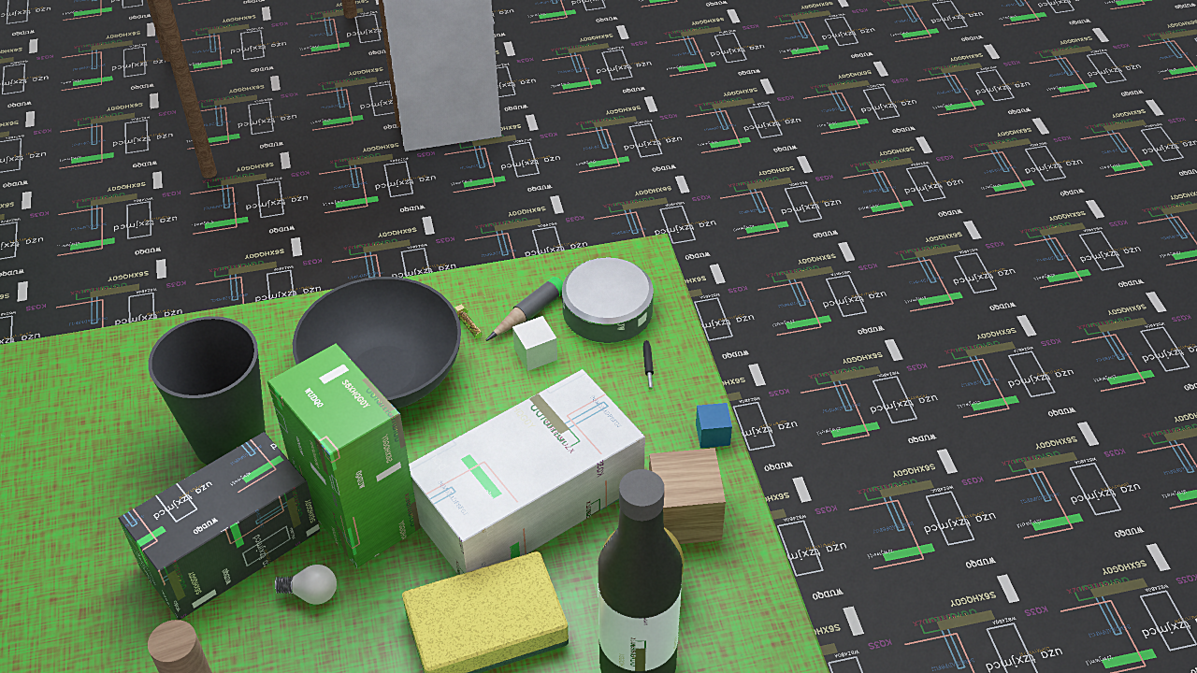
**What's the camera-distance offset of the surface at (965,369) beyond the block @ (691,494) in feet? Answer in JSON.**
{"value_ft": 4.1}

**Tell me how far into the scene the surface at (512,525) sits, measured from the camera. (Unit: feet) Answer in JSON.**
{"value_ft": 3.8}

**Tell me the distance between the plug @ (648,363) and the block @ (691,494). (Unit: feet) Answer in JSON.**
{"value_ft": 0.6}

